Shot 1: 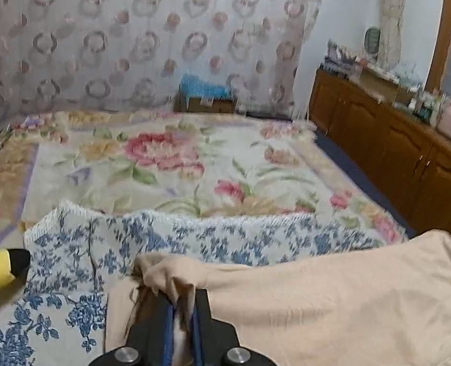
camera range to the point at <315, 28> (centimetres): 191
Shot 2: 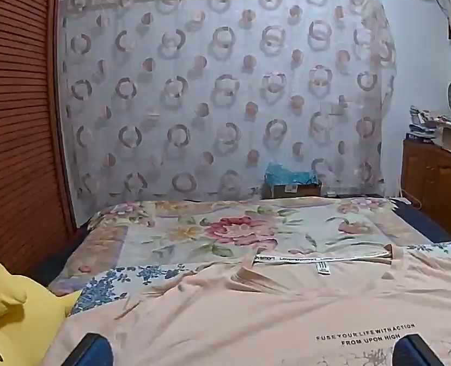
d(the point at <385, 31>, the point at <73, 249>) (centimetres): 230
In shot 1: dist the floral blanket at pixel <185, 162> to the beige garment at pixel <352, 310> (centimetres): 79
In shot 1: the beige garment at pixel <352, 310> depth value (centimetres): 23
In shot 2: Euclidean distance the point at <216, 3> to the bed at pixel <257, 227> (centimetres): 153
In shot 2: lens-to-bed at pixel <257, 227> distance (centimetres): 130
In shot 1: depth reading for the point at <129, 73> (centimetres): 172
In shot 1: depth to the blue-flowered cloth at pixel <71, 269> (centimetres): 48
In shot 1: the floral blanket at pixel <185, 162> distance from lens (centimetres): 96
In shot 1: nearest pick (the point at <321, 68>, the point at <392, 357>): point at <392, 357>
